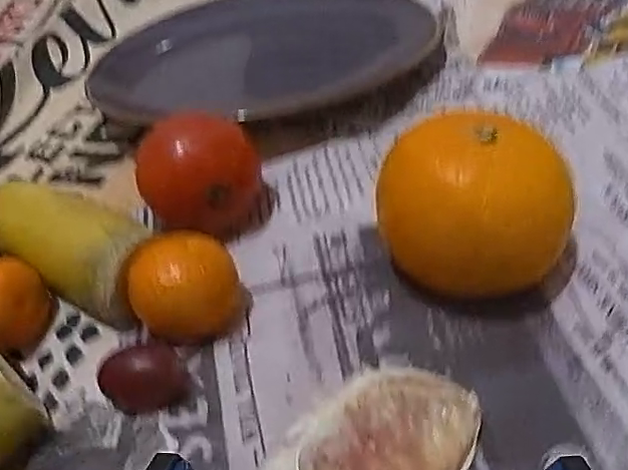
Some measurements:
<question>From this photo, how wide is the big orange at pixel column 475, row 191?</question>
<answer>6 cm</answer>
<question>What's the z-distance of the big orange at pixel column 475, row 191 from the camera?</question>
<answer>18 cm</answer>
<question>From where this photo was taken, how far away is the tomato at pixel column 196, row 173?</question>
<answer>21 cm</answer>
<question>Let me know the depth of the purple plate at pixel column 280, row 51.</question>
<answer>33 cm</answer>
